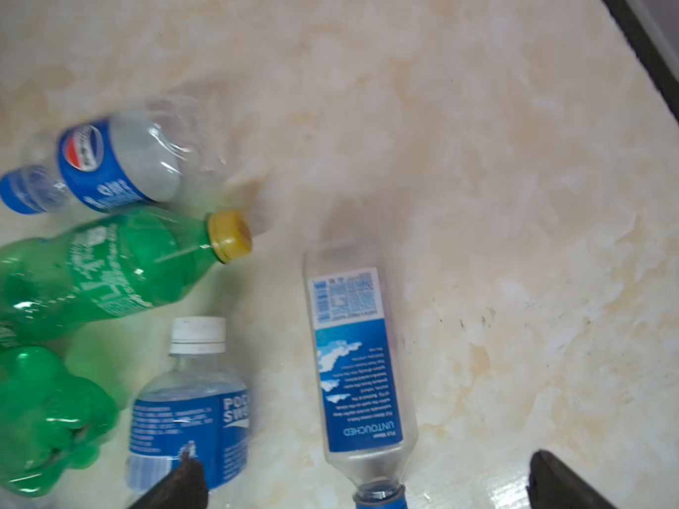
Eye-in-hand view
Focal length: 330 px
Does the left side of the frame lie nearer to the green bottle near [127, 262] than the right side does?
yes
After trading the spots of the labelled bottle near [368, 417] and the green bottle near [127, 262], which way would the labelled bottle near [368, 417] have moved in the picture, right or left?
left
